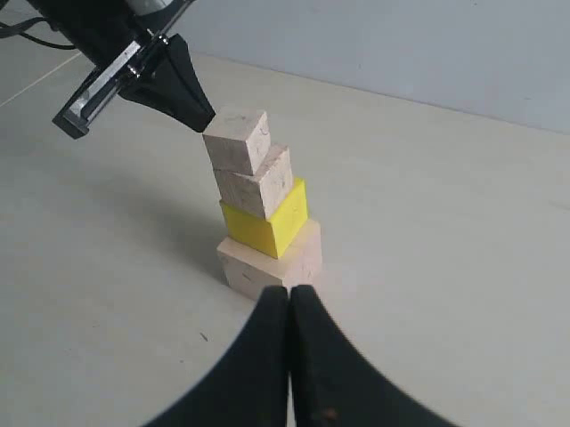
From this vantage point, how far off is the spot at pixel (x=384, y=320)? Tell me briefly.
Answer:
18.4 in.
From this vantage point, how far off is the spot at pixel (x=472, y=326)? Tell me briefly.
Answer:
17.8 in.
From this vantage point, how far off is the spot at pixel (x=364, y=383)? Tell me briefly.
Answer:
2.8 in.
From this vantage point, how far off is the spot at pixel (x=305, y=53)? Tell me briefly.
Answer:
30.5 in.
From this vantage point, how far off is the spot at pixel (x=272, y=130)? Tell me briefly.
Answer:
28.2 in.
